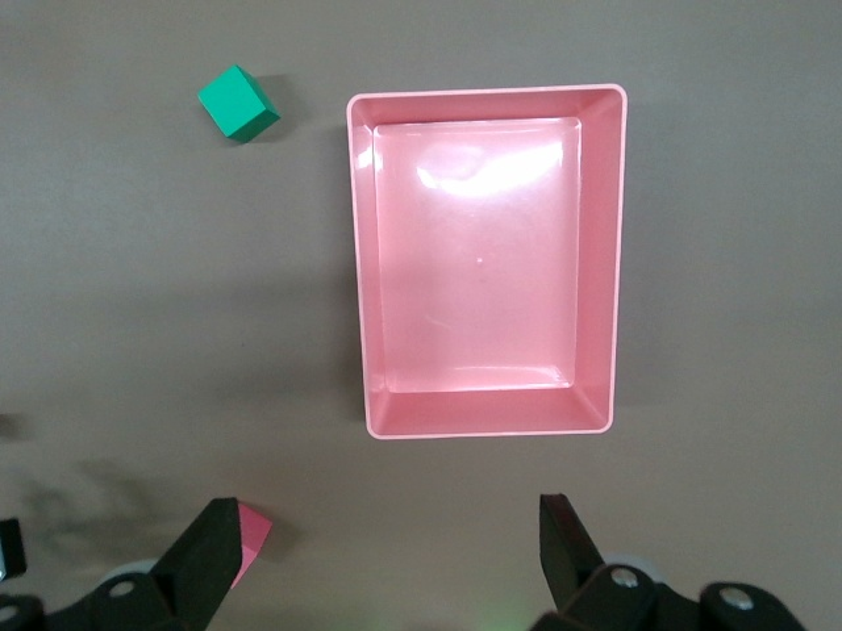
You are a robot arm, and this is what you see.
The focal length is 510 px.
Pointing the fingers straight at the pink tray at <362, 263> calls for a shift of 0.04 m to the left and 0.07 m up.
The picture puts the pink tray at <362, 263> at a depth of 0.47 m.
